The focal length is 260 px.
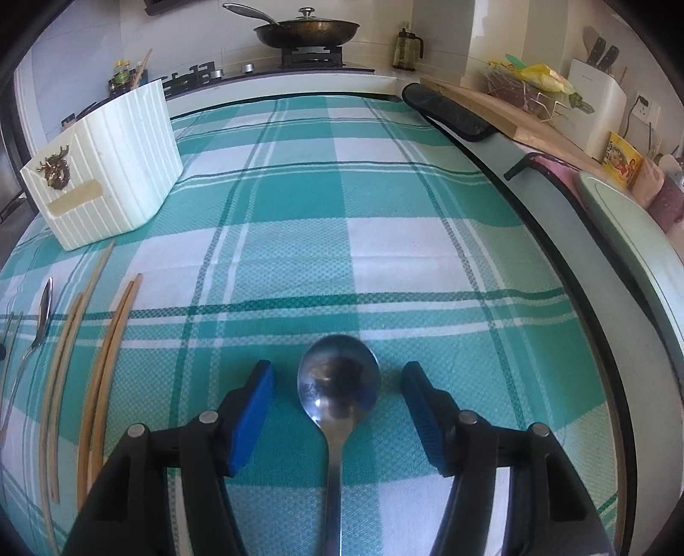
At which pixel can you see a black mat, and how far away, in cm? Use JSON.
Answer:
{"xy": [448, 111], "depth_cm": 28.1}

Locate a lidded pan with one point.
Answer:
(306,30)

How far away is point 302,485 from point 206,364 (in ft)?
0.253

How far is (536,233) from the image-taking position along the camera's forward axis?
0.624 ft

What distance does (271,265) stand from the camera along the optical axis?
0.530ft

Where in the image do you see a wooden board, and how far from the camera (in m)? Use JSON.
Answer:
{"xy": [513, 115], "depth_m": 0.229}

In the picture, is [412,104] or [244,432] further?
[412,104]

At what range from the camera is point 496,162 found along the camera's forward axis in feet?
0.733

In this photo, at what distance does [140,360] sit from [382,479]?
0.145 metres

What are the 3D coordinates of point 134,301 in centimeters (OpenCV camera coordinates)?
(-14.2, 0.4, 14.3)

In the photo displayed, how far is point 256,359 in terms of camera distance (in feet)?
0.411

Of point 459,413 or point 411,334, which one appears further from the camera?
point 411,334

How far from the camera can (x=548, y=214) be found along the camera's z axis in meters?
0.166

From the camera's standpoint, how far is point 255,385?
89 millimetres

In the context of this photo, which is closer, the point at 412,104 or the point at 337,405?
the point at 337,405

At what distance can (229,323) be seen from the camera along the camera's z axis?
13.7cm

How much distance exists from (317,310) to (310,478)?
8.7cm

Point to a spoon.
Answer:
(42, 312)

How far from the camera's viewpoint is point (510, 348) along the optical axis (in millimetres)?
128

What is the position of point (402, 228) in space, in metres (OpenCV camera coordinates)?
(0.047, -0.050, 0.185)

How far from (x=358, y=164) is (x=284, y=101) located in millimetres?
343

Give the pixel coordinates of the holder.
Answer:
(111,162)
